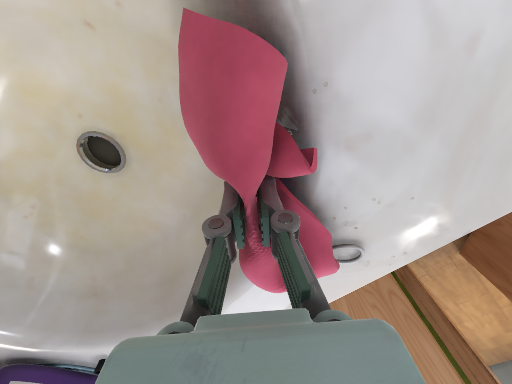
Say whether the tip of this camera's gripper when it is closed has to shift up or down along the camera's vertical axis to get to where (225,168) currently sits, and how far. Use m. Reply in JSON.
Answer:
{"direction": "up", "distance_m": 0.018}

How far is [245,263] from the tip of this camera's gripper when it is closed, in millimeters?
42

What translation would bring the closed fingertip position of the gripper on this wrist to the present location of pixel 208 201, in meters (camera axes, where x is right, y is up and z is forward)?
(-0.055, -0.005, 0.115)

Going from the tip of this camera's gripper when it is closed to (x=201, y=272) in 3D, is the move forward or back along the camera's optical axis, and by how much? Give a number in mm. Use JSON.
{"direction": "back", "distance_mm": 56}

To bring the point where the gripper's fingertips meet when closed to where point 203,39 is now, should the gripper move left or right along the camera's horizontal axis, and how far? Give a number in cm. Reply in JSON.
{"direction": "left", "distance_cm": 1.9}

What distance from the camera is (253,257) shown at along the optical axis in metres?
0.133

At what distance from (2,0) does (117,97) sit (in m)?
0.084

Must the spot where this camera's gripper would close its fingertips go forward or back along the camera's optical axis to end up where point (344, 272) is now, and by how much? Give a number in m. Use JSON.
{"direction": "forward", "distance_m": 0.055}

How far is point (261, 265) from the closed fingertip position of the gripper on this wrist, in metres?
0.042

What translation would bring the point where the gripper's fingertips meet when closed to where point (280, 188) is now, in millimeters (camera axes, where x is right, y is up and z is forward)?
(21, 9, 8)

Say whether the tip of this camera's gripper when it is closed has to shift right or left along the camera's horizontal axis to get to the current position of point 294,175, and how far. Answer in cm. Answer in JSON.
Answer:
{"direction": "right", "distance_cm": 2.6}

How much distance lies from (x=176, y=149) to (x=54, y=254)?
0.235m

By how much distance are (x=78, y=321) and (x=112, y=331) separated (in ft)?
0.162

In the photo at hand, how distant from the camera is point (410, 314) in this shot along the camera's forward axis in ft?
2.757

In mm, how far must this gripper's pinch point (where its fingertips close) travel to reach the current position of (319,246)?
56

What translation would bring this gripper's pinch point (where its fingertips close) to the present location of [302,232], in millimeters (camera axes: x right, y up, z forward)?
(36, -21, 6)

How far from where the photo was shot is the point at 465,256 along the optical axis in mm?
1410

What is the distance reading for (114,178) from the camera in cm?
26.3

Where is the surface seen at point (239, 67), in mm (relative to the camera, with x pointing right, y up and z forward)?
(-7, 49, 80)

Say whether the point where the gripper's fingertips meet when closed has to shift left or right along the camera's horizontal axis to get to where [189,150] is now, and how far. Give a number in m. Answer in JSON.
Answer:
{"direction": "left", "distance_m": 0.072}
